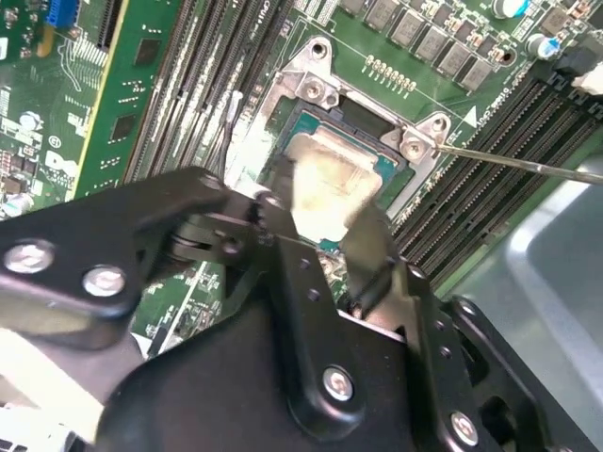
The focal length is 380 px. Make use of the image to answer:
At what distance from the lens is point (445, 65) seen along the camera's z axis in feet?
0.44

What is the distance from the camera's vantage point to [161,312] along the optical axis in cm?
21.5

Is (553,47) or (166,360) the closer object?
(166,360)

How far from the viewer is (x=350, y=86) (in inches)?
5.67

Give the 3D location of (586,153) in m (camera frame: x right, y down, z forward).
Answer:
(0.119, -0.030, 0.153)

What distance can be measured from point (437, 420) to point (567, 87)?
5.03 inches

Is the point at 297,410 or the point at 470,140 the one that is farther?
the point at 470,140

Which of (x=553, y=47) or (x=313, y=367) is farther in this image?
(x=553, y=47)

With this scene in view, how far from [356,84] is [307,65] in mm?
20

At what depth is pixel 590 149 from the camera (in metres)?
0.15

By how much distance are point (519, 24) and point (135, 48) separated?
132 mm

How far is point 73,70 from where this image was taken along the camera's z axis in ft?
0.48

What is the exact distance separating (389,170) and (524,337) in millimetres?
86

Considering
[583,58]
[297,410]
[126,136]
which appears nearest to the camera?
[297,410]

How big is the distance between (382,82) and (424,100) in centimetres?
1.9

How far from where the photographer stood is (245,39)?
136 millimetres

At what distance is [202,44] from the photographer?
13.7 centimetres

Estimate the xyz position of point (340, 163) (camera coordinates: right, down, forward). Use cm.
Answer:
(1.7, -2.5, 15.3)

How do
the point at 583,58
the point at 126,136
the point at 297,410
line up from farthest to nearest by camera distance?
the point at 126,136 → the point at 583,58 → the point at 297,410

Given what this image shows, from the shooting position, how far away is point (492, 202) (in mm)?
167

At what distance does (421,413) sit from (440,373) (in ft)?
0.04

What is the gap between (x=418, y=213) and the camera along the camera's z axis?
16.9 centimetres

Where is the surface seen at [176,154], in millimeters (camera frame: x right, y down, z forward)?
(-53, -30, 160)
